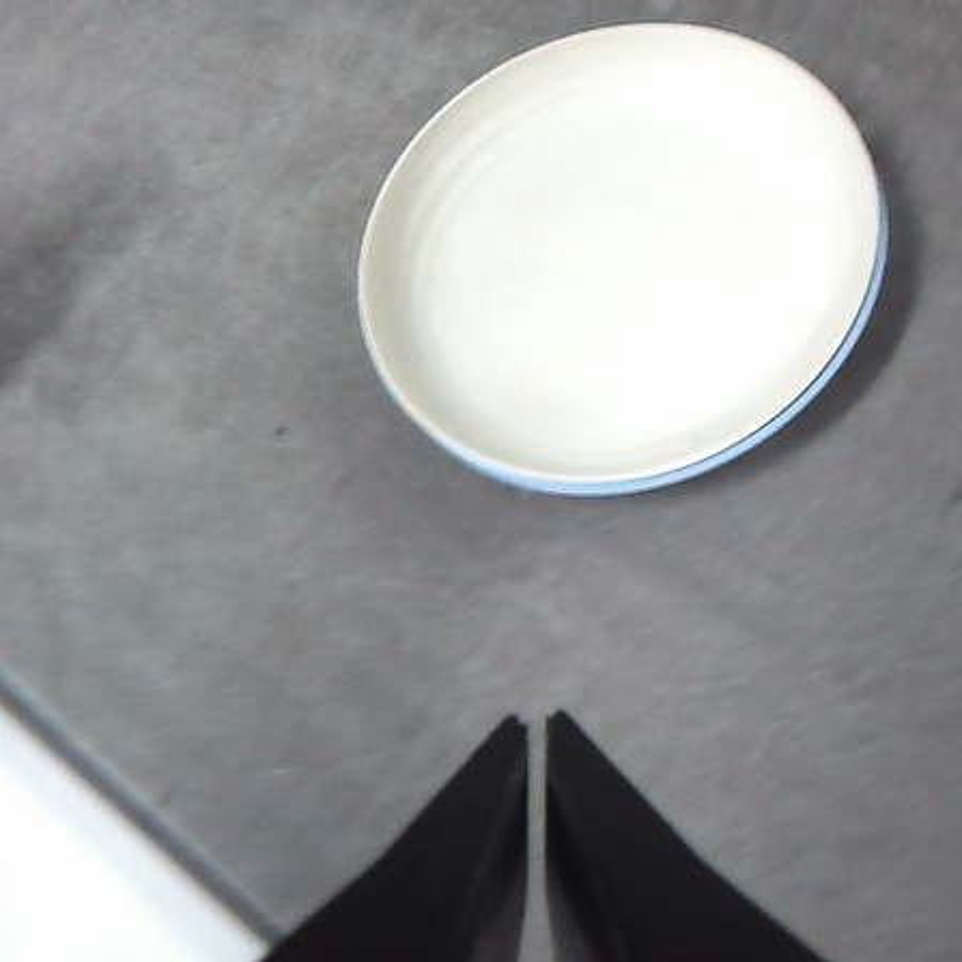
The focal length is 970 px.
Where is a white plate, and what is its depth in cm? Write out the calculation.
Pixel: (625, 246)
Opposite edges: (388, 389), (857, 129)
Span in pixels = √((857 − 388)² + (389 − 129)²) = 536 px
True span ≈ 20.4 cm
Distance = focal length × true span / span in pixels = 970 × 20.4 / 536 = 36.9 cm
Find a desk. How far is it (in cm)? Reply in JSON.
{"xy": [948, 713], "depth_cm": 31.1}
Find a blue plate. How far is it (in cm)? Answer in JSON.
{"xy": [803, 399], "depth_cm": 34.1}
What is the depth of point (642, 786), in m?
0.330
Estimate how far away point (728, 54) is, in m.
0.399
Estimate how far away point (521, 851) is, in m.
0.110
